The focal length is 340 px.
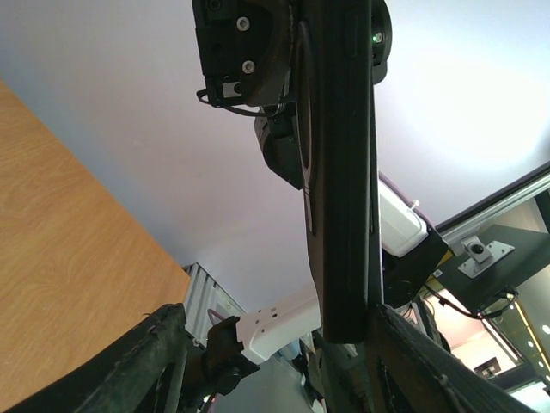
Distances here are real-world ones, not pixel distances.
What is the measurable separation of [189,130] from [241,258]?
0.329 m

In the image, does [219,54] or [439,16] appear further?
[439,16]

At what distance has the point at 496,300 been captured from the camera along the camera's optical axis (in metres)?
0.653

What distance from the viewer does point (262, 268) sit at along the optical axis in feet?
2.756

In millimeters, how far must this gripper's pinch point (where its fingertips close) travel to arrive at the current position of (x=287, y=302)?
416

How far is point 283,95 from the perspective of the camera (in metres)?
0.181

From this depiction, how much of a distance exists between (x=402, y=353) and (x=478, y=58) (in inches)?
29.79

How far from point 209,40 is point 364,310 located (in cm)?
17.1

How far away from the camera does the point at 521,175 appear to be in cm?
76.1

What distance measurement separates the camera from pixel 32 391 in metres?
0.361

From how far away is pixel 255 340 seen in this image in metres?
0.478

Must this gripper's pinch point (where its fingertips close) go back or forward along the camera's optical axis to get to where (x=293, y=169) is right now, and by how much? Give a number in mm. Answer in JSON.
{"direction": "forward", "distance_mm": 209}

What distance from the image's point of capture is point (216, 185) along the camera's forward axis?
2.420 feet

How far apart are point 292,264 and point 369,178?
30.26 inches

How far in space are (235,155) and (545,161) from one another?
693 mm

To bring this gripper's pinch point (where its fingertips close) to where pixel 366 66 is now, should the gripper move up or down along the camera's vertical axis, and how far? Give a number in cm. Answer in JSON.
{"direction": "up", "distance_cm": 6.8}

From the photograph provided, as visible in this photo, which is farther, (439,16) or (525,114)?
(525,114)

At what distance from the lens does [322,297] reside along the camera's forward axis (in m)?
0.097

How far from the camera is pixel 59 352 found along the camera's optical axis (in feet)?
1.345

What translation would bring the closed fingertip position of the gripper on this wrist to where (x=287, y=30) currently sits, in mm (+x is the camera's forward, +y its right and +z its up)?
(33, 5, 100)

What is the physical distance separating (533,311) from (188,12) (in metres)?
3.765

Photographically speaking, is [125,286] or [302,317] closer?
[302,317]

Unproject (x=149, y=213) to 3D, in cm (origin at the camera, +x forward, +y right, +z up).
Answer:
(74.8, -27.3, -2.2)

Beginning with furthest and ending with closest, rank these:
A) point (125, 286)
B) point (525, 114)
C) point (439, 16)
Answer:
point (525, 114), point (439, 16), point (125, 286)

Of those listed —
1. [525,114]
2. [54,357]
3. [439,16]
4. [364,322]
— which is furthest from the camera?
[525,114]

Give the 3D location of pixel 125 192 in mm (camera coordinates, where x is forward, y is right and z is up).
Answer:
(723, -316, 25)

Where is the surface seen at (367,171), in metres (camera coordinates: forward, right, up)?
(0.089, 0.025, 0.009)
